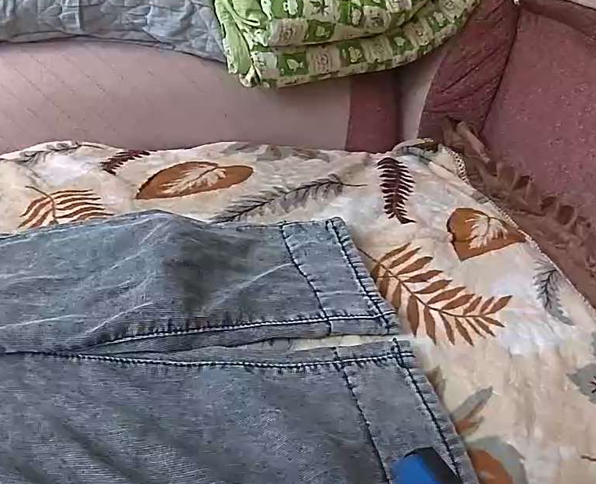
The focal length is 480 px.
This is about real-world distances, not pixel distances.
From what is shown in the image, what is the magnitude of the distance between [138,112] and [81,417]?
0.549 meters

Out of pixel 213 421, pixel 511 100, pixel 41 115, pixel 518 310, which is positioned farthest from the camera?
pixel 511 100

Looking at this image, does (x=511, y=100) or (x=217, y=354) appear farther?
(x=511, y=100)

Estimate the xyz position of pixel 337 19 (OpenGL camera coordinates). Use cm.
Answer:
(6.8, 31.0, -62.4)

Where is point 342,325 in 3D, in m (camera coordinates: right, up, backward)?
(0.036, -0.064, -0.375)

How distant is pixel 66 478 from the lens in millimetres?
219

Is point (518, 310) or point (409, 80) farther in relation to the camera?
point (409, 80)

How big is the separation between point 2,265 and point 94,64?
0.421 meters

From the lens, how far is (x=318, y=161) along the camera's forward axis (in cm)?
71.6

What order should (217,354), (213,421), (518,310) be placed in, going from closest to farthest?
1. (213,421)
2. (217,354)
3. (518,310)

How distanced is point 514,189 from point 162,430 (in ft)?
1.959

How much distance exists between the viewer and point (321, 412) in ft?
0.976

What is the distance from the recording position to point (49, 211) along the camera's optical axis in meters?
0.478

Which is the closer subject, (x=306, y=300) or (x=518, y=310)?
(x=306, y=300)

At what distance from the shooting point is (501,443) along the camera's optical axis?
29.4 cm

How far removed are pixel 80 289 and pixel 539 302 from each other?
45.0 centimetres

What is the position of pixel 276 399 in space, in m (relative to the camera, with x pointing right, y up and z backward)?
(-0.012, -0.101, -0.300)

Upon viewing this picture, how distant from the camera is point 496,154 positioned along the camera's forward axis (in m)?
0.710

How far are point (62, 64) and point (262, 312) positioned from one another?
556mm

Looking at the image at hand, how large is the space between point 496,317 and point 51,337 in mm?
389

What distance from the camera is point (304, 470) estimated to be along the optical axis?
25.1 cm

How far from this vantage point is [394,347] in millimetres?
356

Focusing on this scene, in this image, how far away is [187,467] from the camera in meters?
0.245
